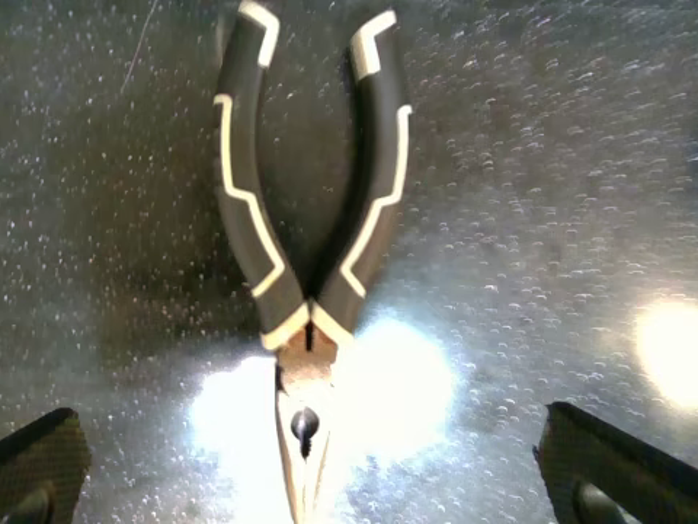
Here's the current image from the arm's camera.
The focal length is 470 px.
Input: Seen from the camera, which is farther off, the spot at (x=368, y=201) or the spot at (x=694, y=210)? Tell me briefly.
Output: The spot at (x=694, y=210), I'd say.
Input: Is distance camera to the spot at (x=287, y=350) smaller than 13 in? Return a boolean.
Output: true
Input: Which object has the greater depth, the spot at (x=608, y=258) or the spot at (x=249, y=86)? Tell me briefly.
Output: The spot at (x=608, y=258).
